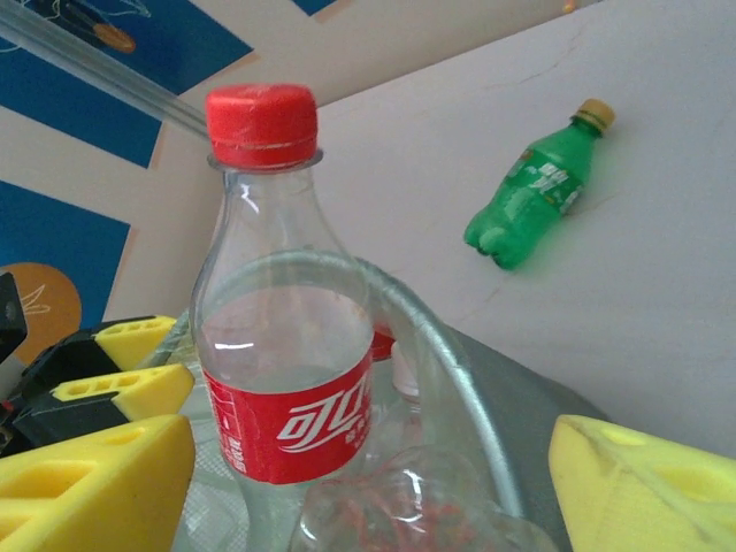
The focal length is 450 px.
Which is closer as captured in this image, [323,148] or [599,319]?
[599,319]

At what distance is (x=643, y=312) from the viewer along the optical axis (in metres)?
0.35

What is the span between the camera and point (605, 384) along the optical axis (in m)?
0.35

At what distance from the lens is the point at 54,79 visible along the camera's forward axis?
719 millimetres

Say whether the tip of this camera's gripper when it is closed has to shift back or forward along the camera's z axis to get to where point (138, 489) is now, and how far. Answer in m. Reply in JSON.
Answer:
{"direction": "back", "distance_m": 0.020}

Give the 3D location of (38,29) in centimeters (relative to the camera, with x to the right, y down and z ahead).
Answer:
(-49.8, -37.5, 68.2)

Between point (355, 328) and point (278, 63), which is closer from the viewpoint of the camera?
point (355, 328)

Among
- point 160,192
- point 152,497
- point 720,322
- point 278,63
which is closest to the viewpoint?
point 152,497

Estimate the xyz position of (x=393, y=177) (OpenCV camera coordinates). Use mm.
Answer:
(36, -126, 578)

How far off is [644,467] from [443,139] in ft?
1.68

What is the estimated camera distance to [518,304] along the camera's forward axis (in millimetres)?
421

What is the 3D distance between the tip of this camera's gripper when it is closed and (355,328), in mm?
62

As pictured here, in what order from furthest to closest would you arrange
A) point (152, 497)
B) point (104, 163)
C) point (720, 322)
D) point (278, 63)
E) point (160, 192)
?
point (160, 192) > point (104, 163) > point (278, 63) > point (720, 322) > point (152, 497)

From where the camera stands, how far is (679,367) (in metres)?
0.33

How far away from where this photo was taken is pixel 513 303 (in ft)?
1.40

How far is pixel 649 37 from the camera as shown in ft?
1.34

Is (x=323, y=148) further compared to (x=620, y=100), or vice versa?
(x=323, y=148)

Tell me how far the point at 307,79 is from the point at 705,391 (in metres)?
0.65

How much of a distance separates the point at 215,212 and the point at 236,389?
846mm

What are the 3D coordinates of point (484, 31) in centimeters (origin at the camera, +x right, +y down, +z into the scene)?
(14.5, -29.7, 54.6)

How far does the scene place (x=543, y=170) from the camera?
37.7 cm

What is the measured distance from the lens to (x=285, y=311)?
5.64 inches

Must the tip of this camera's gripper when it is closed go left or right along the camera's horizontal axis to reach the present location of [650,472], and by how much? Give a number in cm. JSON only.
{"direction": "right", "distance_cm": 4.2}

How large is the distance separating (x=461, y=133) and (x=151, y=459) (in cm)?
50.9

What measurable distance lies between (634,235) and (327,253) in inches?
12.78

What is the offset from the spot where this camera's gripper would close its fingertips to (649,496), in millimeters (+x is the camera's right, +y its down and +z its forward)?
(39, -3, -31)

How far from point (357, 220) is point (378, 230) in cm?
4.6
